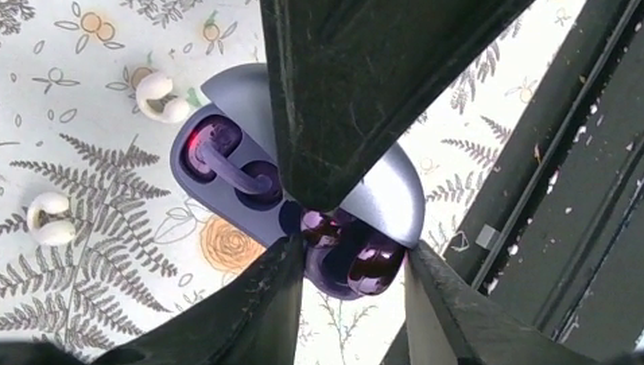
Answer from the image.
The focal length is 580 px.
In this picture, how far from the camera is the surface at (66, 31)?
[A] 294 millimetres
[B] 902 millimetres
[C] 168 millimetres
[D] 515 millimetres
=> A
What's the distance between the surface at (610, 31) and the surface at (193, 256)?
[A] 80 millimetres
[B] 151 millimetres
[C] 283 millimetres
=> C
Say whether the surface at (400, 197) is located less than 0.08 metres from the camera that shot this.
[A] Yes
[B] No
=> B
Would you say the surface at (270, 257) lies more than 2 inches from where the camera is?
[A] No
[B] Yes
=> B
